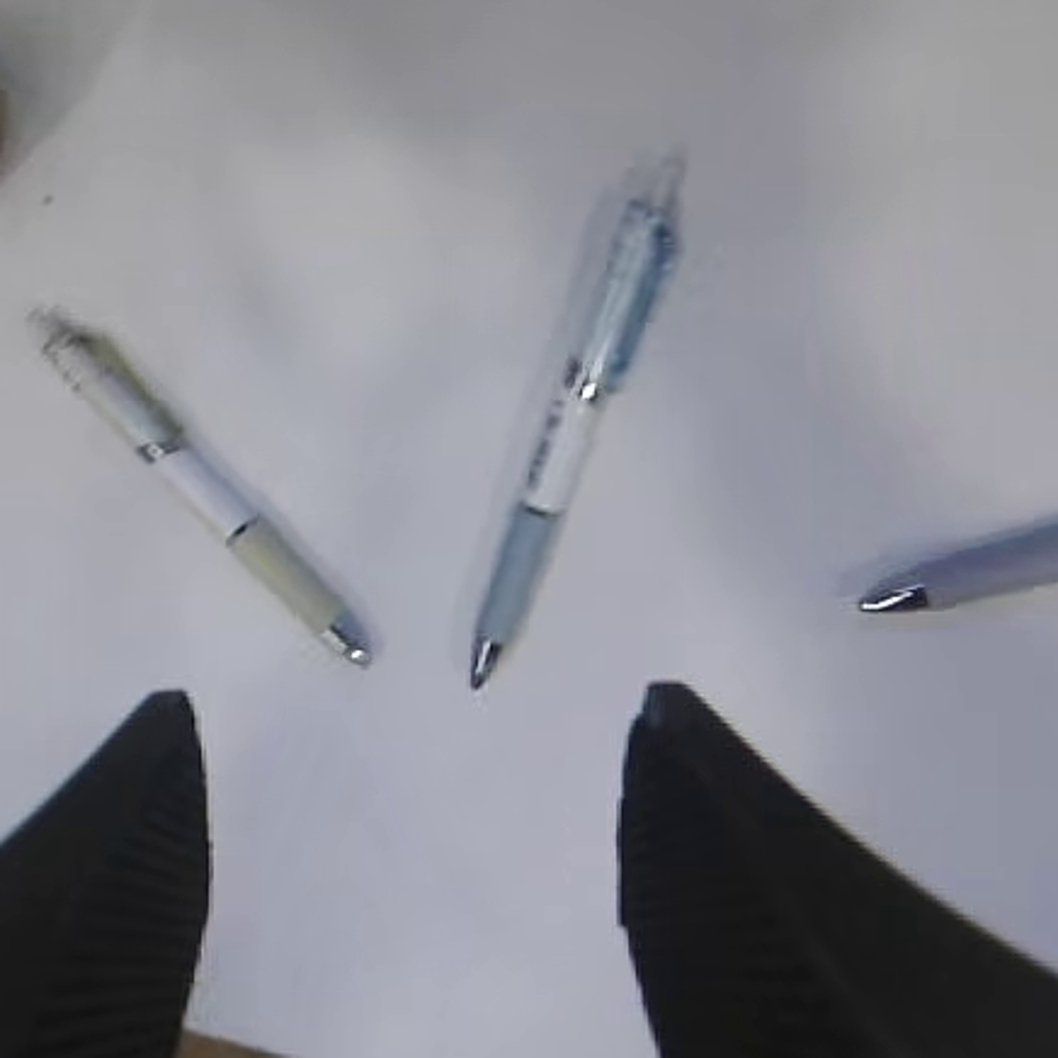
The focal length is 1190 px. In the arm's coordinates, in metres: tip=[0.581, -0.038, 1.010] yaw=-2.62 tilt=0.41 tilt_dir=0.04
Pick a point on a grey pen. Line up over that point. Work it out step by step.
Grey pen: at (1032, 556)
Spot straight below the gripper: (681, 387)
Offset right in the image ≈ 0.086 m
Offset up in the image ≈ -0.035 m
Image right, in the arm's axes = (cos(yaw), sin(yaw)) = (cos(-2.62), sin(-2.62)) = (-0.867, -0.498)
Image up, in the arm's axes = (-sin(yaw), cos(yaw)) = (0.498, -0.867)
Move = offset right × image right + offset up × image up = 0.086 × (-0.867, -0.498) + (-0.035) × (0.498, -0.867) = (-0.092, -0.012) m
New position = tip + move = (0.581, -0.038) + (-0.092, -0.012) = (0.489, -0.050) m
Length of the move = √((-0.092)² + (-0.012)²) = 0.093 m
Lined up already (within 0.02 m)? 0.093 ≥ 0.02, so no
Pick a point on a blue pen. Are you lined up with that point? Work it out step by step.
Blue pen: at (571, 421)
Spot straight below the gripper: (681, 387)
Offset right in the image ≈ -0.027 m
Offset up in the image ≈ -0.010 m
Image right, in the arm's axes = (cos(yaw), sin(yaw)) = (cos(-2.62), sin(-2.62)) = (-0.867, -0.498)
Image up, in the arm's axes = (-sin(yaw), cos(yaw)) = (0.498, -0.867)
Move = offset right × image right + offset up × image up = -0.027 × (-0.867, -0.498) + (-0.010) × (0.498, -0.867) = (0.018, 0.022) m
New position = tip + move = (0.581, -0.038) + (0.018, 0.022) = (0.599, -0.016) m
Length of the move = √(0.018² + 0.022²) = 0.028 m
Lined up (within 0.02 m)? 0.028 ≥ 0.02, so no
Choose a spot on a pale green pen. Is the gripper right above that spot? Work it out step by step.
Pale green pen: at (197, 486)
Spot straight below the gripper: (681, 387)
Offset right in the image ≈ -0.139 m
Offset up in the image ≈ -0.037 m
Image right, in the arm's axes = (cos(yaw), sin(yaw)) = (cos(-2.62), sin(-2.62)) = (-0.867, -0.498)
Image up, in the arm's axes = (-sin(yaw), cos(yaw)) = (0.498, -0.867)
Move = offset right × image right + offset up × image up = -0.139 × (-0.867, -0.498) + (-0.037) × (0.498, -0.867) = (0.102, 0.101) m
New position = tip + move = (0.581, -0.038) + (0.102, 0.101) = (0.683, 0.063) m
Length of the move = √(0.102² + 0.101²) = 0.144 m
Lined up (within 0.02 m)? 0.144 ≥ 0.02, so no
